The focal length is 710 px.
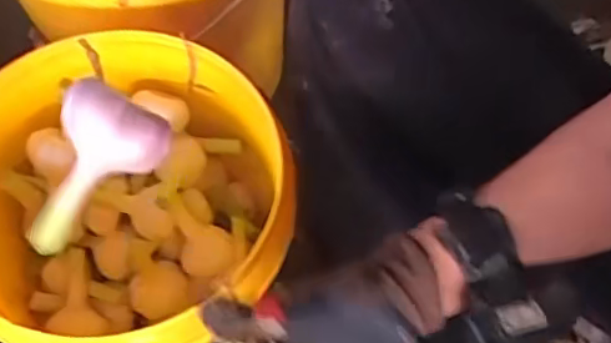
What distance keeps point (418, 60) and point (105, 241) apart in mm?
326

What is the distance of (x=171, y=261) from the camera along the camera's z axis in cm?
64.7

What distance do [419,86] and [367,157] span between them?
0.217 feet

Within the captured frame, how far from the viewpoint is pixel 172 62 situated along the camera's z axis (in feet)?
1.980

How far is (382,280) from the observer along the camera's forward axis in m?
0.401

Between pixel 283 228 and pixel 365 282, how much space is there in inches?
4.23

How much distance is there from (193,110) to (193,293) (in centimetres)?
16.6

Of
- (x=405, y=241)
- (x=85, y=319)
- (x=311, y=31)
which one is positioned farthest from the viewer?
(x=85, y=319)

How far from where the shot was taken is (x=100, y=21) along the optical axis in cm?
63.1

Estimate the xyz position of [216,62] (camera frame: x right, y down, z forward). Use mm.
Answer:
(-73, -87, 582)

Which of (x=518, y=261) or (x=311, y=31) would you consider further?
(x=311, y=31)

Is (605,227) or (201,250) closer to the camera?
(605,227)

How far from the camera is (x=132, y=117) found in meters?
0.358

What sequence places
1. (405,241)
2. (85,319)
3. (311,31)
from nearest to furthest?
(405,241)
(311,31)
(85,319)

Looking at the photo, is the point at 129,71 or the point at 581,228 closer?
the point at 581,228

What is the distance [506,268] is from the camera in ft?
1.360

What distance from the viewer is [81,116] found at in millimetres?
356

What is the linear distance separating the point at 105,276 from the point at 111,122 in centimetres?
33.1

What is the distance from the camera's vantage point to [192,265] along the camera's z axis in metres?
0.623

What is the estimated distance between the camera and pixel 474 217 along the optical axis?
0.418 meters

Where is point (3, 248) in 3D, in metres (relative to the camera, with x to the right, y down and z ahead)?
(-0.253, 0.065, 0.585)

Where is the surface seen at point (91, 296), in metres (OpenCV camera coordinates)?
(-0.193, 0.113, 0.627)

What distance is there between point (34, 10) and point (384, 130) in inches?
14.78
